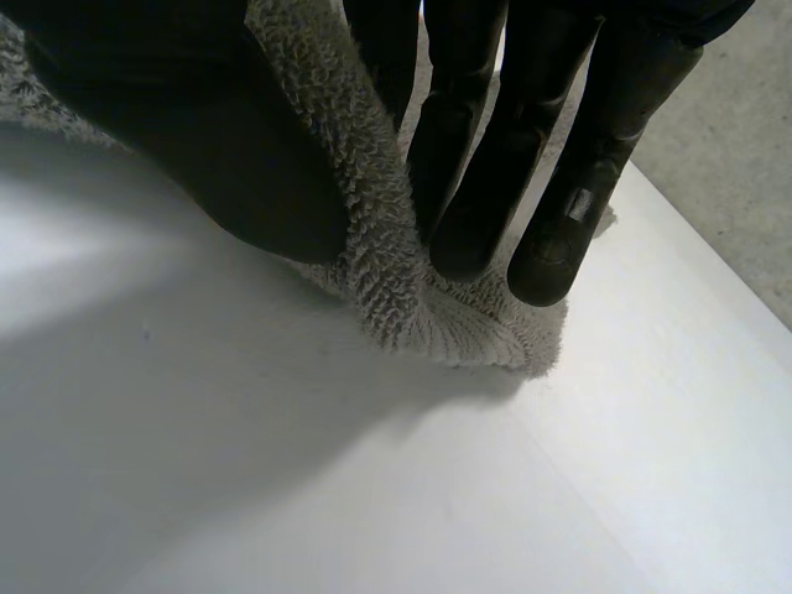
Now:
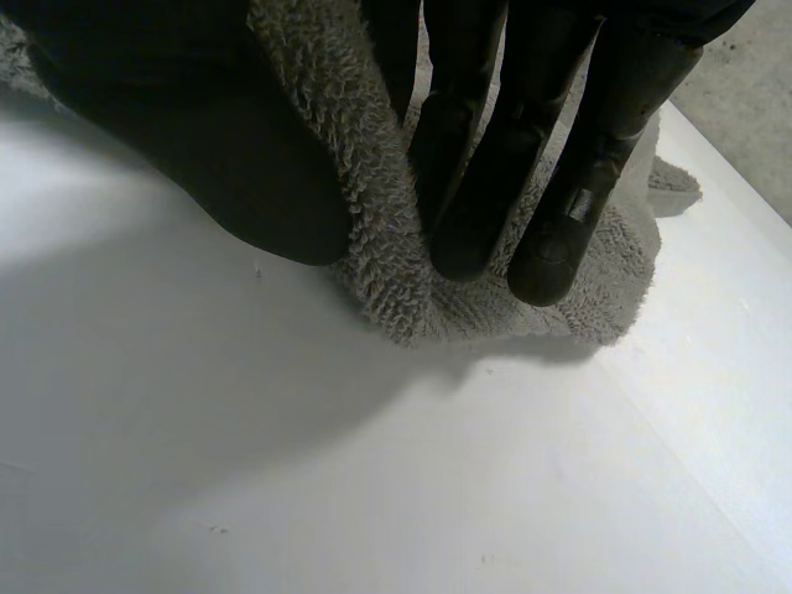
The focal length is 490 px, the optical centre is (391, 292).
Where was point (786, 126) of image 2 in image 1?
[707, 159]
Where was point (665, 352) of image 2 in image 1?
[567, 380]
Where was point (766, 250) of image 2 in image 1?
[687, 276]
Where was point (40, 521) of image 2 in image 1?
out of view
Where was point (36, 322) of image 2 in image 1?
out of view
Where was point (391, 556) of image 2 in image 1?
out of view
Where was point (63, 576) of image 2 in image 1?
out of view
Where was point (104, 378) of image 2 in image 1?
out of view
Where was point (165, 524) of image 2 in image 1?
out of view
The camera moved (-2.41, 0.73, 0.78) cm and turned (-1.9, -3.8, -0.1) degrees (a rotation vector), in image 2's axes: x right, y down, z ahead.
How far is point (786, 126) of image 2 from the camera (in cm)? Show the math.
In image 1: (707, 159)
Lens distortion: small
With the camera's turn undone = (707, 159) rotated by (1.9, 3.8, 0.1) degrees = (759, 135)
Disparity in x = 759 − 786 = -27 px
Pixels from centre = 759 − 391 = 368 px
Depth = (focal length × move right − pixels from centre × move ahead) ÷ disparity = (490 × (-2.41) − 368 × 0.78) ÷ (-27) = (-1180.9 − 287.04) ÷ (-27) = -1467.94 ÷ (-27) = 54.4 cm
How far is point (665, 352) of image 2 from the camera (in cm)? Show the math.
In image 1: (567, 380)
Lens distortion: small
With the camera's turn undone = (567, 380) rotated by (1.9, 3.8, 0.1) degrees = (603, 366)
Disparity in x = 603 − 665 = -62 px
Pixels from centre = 603 − 391 = 212 px
Depth = (focal length × move right − pixels from centre × move ahead) ÷ disparity = (490 × (-2.41) − 212 × 0.78) ÷ (-62) = (-1180.9 − 165.36) ÷ (-62) = -1346.26 ÷ (-62) = 21.7 cm
